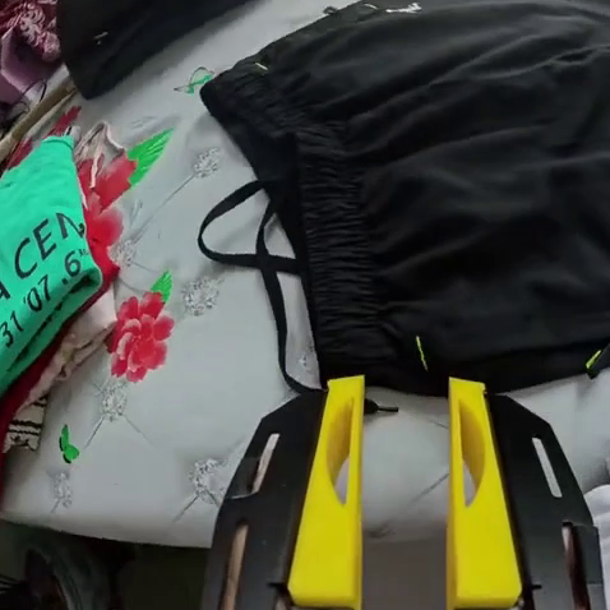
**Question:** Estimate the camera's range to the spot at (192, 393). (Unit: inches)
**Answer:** Estimated at 10 in.

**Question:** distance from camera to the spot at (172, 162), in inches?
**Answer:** The spot at (172, 162) sits about 13 in away.

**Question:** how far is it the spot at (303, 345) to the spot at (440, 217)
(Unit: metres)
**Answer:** 0.12 m or so.

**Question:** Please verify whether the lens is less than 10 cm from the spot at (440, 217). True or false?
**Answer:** false

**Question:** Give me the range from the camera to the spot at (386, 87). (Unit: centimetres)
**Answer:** I'd say 26 cm.

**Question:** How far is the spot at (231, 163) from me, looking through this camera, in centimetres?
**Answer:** Depth: 30 cm.

